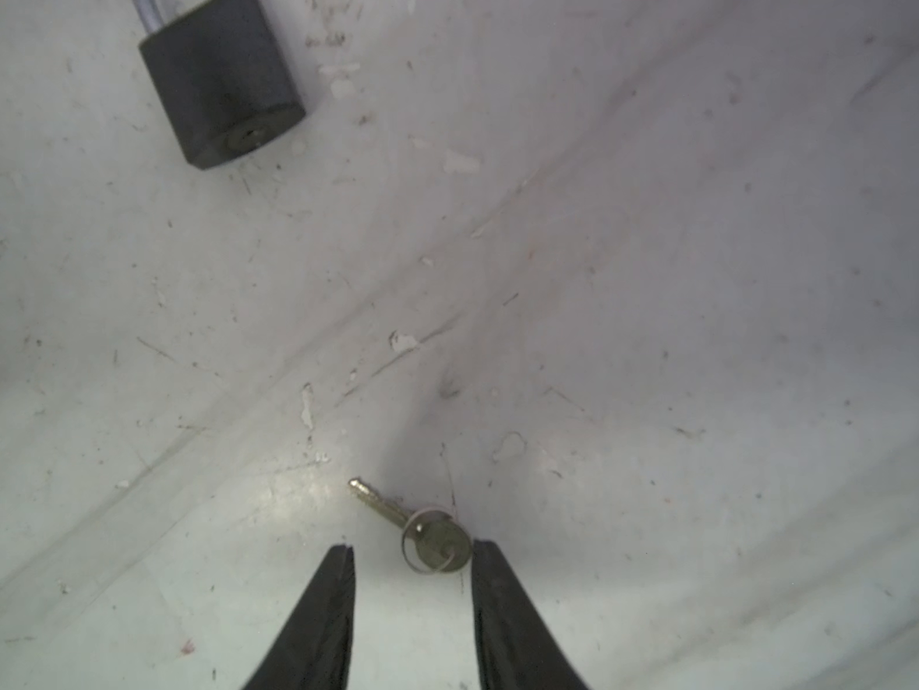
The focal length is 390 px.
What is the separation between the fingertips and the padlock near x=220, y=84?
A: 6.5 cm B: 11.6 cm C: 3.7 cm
B: 11.6 cm
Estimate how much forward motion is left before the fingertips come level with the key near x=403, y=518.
1.9 cm
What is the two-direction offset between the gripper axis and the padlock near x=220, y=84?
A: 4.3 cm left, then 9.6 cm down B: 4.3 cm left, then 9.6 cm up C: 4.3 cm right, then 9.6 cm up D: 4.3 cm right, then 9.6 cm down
B: 4.3 cm left, then 9.6 cm up
